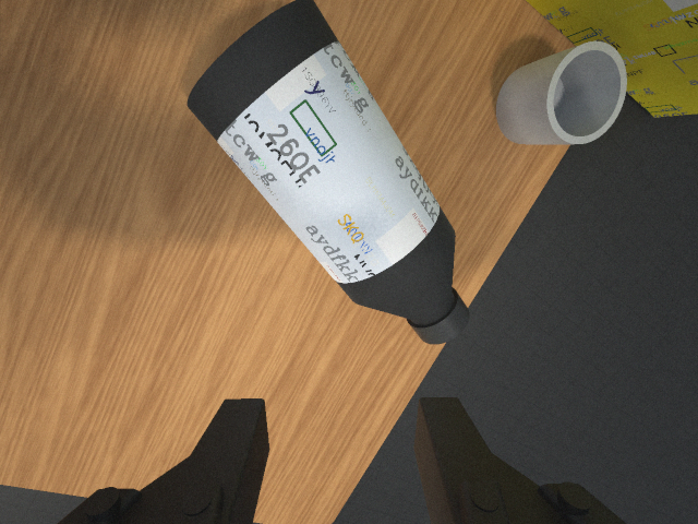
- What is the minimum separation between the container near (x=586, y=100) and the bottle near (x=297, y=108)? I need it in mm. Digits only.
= 61
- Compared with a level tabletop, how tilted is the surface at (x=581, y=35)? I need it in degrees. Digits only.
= 90
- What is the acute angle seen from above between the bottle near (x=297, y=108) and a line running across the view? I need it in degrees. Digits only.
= 53
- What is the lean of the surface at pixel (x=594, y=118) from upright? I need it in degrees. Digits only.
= 0
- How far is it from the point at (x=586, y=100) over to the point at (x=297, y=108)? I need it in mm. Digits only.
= 155
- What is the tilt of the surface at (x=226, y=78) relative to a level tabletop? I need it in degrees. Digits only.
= 26
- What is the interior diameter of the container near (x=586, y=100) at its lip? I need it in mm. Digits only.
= 35
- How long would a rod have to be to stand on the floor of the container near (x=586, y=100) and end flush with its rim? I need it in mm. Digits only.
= 31
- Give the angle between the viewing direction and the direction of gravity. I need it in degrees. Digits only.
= 22
